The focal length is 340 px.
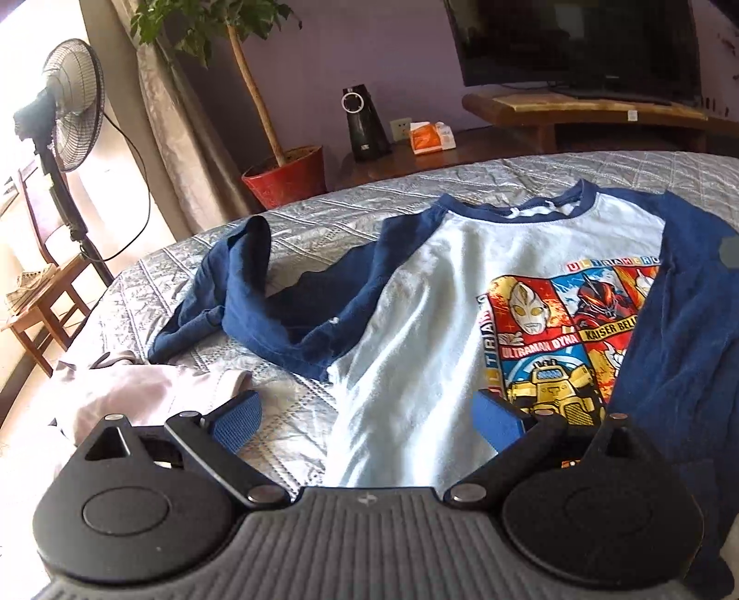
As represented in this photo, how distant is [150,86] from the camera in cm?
66.1

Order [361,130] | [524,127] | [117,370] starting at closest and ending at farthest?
1. [117,370]
2. [524,127]
3. [361,130]

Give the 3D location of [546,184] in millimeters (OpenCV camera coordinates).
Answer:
(191, -138, 312)

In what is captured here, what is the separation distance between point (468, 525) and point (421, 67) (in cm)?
119.0

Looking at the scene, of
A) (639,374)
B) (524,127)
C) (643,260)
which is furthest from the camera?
(524,127)

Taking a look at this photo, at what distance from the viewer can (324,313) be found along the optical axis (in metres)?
0.24

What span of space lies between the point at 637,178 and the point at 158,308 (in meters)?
0.57

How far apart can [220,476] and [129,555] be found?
0.104 ft

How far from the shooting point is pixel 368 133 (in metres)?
0.89

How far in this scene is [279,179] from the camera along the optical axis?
31.39 inches

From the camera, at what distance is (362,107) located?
0.83 meters

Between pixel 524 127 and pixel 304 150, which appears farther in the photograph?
pixel 304 150

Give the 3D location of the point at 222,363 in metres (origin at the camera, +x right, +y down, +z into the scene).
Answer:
(-0.104, 0.036, 0.233)

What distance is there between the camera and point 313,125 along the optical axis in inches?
39.68

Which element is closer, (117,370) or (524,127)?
(117,370)

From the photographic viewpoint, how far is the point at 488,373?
164 mm

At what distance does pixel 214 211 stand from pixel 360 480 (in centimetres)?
94.4

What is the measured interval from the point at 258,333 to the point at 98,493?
0.527 ft

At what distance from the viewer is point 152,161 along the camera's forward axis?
0.77m

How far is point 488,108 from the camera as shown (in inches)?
29.96

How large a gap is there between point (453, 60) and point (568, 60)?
37.9 cm

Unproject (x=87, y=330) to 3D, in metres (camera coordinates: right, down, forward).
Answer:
(-0.395, 0.023, 0.369)

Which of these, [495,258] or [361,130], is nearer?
[495,258]
